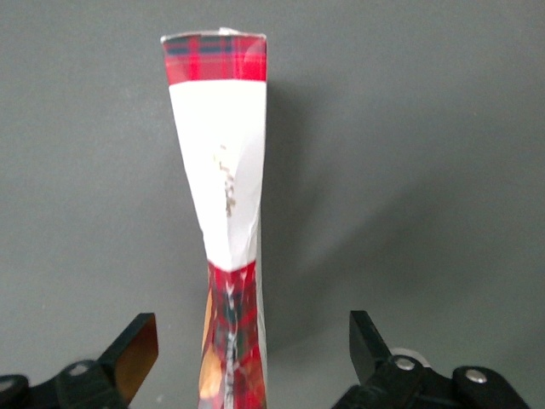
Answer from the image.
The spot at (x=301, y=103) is 0.0cm above the table.
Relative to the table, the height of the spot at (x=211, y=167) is 11.1cm.
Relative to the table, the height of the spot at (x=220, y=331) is 11.2cm.
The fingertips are 9.0cm off the table.
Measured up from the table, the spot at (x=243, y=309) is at 11.2cm.
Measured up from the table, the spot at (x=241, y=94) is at 10.8cm.
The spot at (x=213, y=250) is 11.2cm above the table.
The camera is 24.0cm above the table.
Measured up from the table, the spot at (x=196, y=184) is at 10.8cm.
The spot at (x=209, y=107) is 10.9cm above the table.
